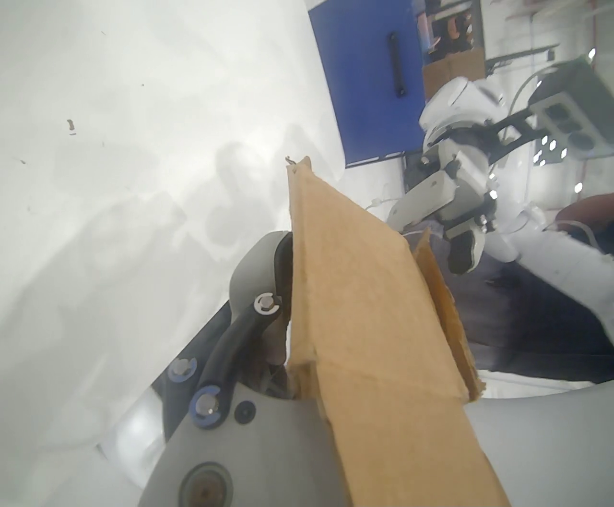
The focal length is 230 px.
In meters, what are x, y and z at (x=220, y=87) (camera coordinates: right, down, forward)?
(-0.096, -0.205, 0.276)

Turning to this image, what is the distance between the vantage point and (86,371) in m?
0.164

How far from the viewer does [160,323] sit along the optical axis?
0.700ft

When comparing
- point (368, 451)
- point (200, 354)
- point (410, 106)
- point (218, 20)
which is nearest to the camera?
point (368, 451)

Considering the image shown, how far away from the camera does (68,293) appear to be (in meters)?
0.158

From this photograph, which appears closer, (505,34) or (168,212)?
(168,212)

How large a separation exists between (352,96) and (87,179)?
0.644 meters

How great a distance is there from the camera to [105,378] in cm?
17.4

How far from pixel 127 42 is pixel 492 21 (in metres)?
6.744

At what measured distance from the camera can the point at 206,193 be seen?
0.843 feet

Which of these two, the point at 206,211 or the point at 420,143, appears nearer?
the point at 206,211

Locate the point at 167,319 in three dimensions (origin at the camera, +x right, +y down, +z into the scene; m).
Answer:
(-0.127, 0.065, 0.219)

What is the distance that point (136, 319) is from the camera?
7.74 inches

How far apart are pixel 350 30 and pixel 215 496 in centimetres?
78.0

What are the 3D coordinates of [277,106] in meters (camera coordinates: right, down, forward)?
(-0.033, -0.240, 0.368)

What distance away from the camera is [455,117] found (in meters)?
0.250

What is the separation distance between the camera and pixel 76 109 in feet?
0.527

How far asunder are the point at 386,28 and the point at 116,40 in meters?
0.587

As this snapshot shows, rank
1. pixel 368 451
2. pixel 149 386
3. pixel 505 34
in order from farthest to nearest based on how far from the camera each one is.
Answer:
pixel 505 34
pixel 149 386
pixel 368 451

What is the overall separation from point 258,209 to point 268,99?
178mm

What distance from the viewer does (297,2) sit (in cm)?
42.2

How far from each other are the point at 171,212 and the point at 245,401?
0.214 meters

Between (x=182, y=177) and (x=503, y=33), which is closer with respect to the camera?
(x=182, y=177)
